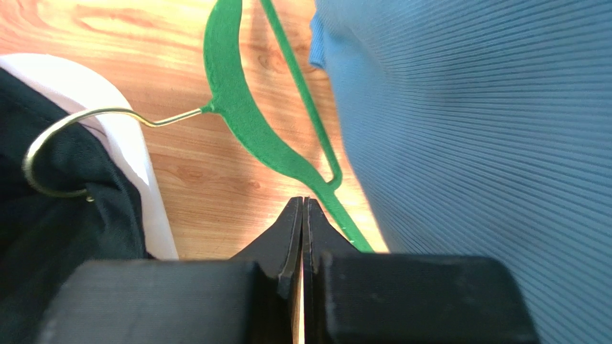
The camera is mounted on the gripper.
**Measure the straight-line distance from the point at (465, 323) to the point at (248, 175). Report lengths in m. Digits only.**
0.219

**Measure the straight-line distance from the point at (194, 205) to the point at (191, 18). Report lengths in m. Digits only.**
0.138

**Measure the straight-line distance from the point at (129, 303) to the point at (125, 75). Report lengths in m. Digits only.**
0.232

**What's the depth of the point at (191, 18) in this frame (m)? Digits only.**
0.225

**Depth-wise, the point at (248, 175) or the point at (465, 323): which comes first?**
point at (465, 323)

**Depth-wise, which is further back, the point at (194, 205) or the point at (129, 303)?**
point at (194, 205)

